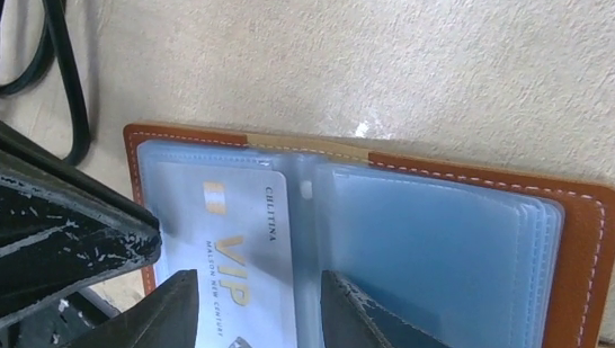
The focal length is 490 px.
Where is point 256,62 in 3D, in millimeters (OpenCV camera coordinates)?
(-16, -35, 154)

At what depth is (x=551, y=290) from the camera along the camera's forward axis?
0.402ft

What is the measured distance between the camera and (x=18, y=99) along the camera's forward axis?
0.226 m

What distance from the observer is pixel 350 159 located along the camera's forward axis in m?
0.142

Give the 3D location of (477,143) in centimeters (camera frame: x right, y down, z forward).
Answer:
(4.2, -0.8, 12.8)

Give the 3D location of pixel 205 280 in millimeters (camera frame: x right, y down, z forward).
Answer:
(-38, 39, 176)

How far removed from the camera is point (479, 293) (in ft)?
0.425

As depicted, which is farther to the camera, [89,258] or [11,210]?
[89,258]

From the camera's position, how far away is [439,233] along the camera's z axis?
131 millimetres

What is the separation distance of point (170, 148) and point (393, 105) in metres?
0.080

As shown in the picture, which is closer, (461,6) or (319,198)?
(461,6)

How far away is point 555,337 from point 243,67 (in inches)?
4.55

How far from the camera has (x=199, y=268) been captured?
0.176 meters

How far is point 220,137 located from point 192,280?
0.186ft

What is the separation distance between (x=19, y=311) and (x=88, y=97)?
9.8cm

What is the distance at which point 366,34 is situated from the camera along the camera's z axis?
0.442 feet

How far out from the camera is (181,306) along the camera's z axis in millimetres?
111

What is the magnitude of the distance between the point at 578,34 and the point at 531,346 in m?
0.075

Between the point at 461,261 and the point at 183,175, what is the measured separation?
0.094m

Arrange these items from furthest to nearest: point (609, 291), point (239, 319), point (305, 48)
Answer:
point (239, 319), point (305, 48), point (609, 291)

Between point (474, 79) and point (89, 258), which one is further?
point (89, 258)

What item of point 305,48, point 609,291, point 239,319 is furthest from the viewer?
point 239,319

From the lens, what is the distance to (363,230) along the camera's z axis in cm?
14.1
